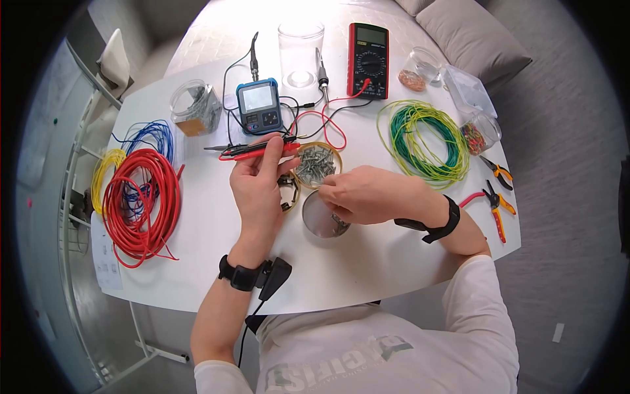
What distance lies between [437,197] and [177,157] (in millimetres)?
470

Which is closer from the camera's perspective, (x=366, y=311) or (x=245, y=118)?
(x=245, y=118)

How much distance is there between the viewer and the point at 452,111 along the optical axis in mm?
431

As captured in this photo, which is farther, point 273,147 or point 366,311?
point 366,311

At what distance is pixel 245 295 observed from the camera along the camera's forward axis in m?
0.254

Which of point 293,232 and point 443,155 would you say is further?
point 443,155

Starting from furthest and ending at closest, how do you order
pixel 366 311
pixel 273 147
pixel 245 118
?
pixel 366 311 > pixel 245 118 > pixel 273 147

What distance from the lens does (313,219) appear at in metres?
0.332

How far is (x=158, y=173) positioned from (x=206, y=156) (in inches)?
4.14

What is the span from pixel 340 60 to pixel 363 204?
41.1 centimetres

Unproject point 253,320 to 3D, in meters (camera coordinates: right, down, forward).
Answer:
(-0.190, 0.294, 0.442)

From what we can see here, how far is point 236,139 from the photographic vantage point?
1.136 feet

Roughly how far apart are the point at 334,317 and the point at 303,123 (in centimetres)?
38.0

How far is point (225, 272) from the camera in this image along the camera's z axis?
0.761 feet

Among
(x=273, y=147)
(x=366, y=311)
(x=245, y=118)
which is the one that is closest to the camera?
(x=273, y=147)

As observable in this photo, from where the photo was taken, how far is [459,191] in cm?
38.2

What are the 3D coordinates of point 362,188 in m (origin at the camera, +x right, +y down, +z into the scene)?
(0.042, -0.021, 0.233)

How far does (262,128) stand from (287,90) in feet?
0.442

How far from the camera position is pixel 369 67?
34.2 cm

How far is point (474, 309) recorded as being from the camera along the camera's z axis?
19.5 centimetres

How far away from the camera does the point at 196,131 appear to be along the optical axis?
0.331 m

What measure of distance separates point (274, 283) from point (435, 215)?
0.238m

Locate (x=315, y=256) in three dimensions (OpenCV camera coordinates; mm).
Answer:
(-17, 81, 322)
